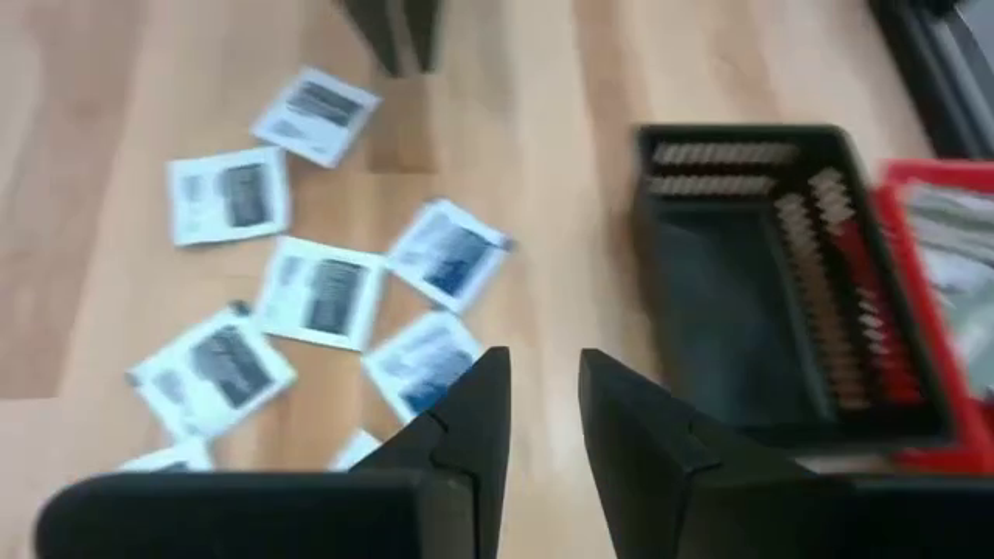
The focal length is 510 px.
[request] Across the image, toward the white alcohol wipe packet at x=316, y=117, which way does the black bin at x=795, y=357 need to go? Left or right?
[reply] left
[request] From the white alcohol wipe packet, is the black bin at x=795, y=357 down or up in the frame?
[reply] down
